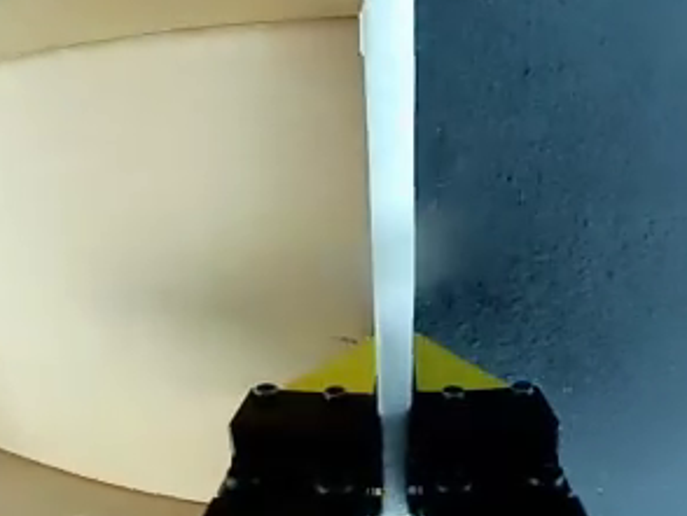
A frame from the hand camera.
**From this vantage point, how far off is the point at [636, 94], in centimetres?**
Roughly 9.4 cm from the viewpoint.

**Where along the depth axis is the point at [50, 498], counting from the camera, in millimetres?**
Somewhere near 129 mm.

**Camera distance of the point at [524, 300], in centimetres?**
I'd say 11.2 cm.

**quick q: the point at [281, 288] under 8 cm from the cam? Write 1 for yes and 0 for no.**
0

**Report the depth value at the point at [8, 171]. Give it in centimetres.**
Approximately 10.5 cm.

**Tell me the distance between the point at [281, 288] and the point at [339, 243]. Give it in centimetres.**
They're about 1.7 cm apart.

